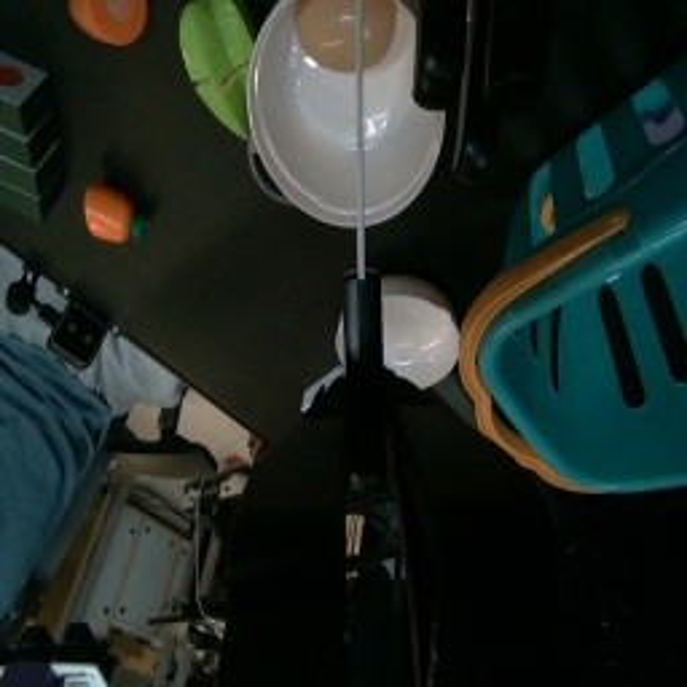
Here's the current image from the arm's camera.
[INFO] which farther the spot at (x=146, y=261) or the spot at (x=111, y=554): The spot at (x=111, y=554).
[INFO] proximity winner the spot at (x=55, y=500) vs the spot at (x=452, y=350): The spot at (x=452, y=350).
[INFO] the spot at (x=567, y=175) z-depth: 26 cm.
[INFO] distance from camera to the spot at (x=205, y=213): 38 cm.
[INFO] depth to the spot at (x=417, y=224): 35 cm.
